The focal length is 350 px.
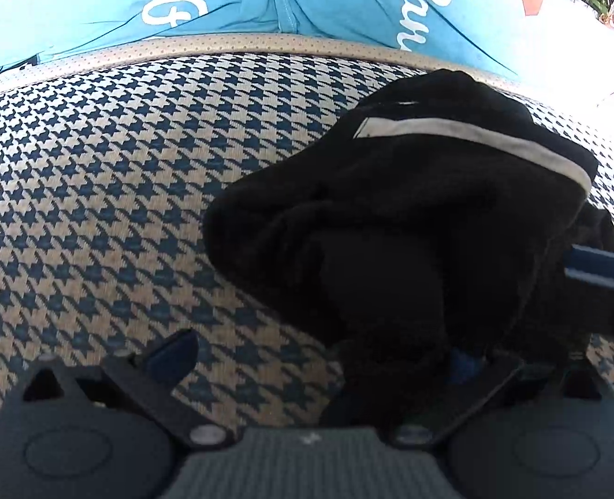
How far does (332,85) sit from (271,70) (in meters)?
0.06

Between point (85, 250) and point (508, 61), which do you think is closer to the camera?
point (85, 250)

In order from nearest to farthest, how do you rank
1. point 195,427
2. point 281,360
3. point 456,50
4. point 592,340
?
point 195,427 < point 281,360 < point 592,340 < point 456,50

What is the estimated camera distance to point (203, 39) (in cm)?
31.7

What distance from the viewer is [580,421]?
0.163 ft

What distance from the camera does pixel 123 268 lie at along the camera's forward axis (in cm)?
19.3

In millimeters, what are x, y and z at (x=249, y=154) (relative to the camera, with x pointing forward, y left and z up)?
(248, 42, 70)

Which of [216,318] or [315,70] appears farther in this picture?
[315,70]

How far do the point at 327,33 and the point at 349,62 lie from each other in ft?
0.17

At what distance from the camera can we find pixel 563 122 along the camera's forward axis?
0.37 meters

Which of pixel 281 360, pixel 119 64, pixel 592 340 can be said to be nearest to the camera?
pixel 281 360

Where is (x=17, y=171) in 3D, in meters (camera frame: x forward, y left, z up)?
(0.217, 0.251, 0.068)

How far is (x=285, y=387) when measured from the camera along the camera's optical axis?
0.563 ft

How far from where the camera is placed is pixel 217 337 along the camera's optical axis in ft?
0.59

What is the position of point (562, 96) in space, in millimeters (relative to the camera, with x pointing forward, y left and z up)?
(410, -414, 251)

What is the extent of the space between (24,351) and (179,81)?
265mm

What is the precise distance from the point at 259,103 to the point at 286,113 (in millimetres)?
27

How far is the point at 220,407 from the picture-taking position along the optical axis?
6.34 inches

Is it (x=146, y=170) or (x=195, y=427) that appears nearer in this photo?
(x=195, y=427)

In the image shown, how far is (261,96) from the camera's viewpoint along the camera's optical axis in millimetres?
285

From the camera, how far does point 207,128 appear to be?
10.12 inches

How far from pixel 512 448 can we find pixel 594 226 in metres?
0.28

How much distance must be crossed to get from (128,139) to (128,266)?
0.12m
